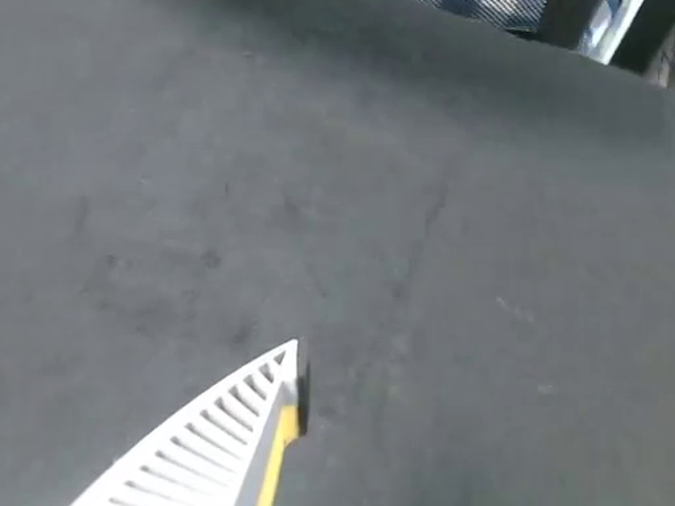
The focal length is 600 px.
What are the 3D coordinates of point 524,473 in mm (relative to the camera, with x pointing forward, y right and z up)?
(215, 67, -79)

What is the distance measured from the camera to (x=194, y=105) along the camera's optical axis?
0.296m

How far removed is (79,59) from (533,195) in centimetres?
23.6

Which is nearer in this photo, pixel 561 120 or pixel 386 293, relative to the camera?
pixel 386 293

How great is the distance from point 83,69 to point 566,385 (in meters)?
0.269

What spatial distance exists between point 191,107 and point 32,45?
9.2 centimetres

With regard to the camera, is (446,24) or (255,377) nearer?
(255,377)

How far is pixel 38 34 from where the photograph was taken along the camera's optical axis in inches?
12.28

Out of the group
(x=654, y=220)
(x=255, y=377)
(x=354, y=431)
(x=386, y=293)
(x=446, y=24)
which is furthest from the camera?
(x=446, y=24)

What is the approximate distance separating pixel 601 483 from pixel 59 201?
242 millimetres

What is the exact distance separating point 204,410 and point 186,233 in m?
0.158

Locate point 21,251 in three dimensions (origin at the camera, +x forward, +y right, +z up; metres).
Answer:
(0.242, -0.128, 0.001)

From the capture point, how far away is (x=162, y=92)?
11.75 inches

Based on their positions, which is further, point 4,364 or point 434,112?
point 434,112

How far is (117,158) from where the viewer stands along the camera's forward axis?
273mm

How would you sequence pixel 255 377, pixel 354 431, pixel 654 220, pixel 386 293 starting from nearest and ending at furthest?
pixel 255 377 → pixel 354 431 → pixel 386 293 → pixel 654 220

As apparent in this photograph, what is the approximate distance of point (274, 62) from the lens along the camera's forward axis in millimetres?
320

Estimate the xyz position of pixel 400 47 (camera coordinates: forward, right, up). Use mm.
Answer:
(337, 35, 115)

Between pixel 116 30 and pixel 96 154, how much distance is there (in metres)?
0.088

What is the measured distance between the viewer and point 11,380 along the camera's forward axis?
21.4 cm

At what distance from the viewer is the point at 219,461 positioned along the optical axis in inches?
3.80

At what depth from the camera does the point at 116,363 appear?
222 mm

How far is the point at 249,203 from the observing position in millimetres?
267
